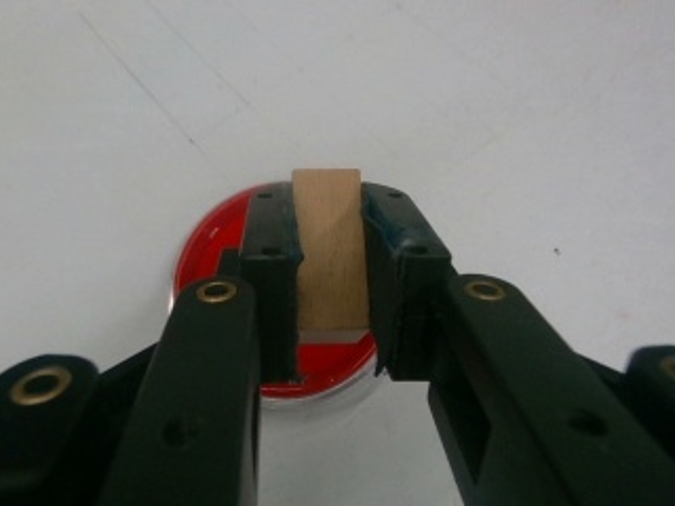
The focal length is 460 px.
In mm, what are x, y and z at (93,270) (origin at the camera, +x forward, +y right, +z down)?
(172, -95, 7)

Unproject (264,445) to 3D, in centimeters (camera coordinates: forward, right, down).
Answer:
(14.9, -2.4, 6.4)

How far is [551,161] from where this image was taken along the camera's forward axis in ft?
0.634

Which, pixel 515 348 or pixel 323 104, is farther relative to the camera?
pixel 323 104

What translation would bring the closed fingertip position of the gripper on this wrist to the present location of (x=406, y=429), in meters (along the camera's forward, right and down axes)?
(0.045, 0.026, 0.063)

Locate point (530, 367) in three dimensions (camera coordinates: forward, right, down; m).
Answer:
(0.064, 0.026, 0.016)

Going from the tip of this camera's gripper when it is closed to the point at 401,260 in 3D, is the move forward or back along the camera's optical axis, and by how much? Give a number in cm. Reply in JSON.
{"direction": "back", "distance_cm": 2.3}

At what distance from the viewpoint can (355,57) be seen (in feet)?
0.700

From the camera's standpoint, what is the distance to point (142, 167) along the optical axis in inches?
7.46

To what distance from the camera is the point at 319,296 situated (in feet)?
0.335

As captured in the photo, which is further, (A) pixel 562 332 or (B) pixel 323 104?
(B) pixel 323 104

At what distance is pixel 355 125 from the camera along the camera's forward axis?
19.9cm

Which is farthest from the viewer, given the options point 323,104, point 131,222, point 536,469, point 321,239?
point 323,104

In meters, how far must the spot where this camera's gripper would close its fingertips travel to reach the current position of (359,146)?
0.097

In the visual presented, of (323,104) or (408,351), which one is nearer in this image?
(408,351)

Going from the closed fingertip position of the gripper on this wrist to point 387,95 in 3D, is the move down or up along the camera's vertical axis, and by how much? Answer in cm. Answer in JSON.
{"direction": "up", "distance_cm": 6.5}

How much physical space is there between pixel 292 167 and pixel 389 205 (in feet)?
0.316

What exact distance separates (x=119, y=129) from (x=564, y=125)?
7.59 inches

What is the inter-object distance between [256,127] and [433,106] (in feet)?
0.255

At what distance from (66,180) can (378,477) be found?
0.556 feet

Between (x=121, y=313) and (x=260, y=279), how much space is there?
0.108 meters

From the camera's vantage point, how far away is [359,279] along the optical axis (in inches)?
4.11

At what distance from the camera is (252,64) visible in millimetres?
211

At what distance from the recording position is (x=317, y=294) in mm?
102

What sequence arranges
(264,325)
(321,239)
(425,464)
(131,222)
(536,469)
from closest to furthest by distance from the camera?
1. (536,469)
2. (264,325)
3. (321,239)
4. (425,464)
5. (131,222)

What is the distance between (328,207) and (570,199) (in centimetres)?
12.2

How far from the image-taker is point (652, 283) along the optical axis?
174 mm
